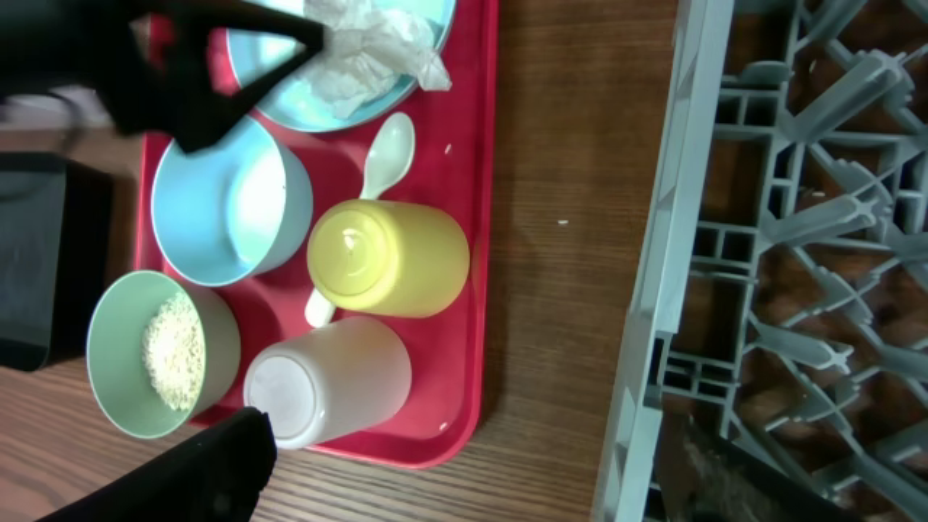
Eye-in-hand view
The white spoon at 387,161 stays put; if you carried the bowl at 134,406 there, would you move it right or left across the image?
(a) left
(b) right
b

quick one: in the image, would the bowl at 134,406 go down or up to get to the white spoon at 387,161?
(a) down
(b) up
b

Would a 20 inches forward shift leave the gripper's fingertips beyond the bowl at 134,406?
(a) No
(b) Yes
b

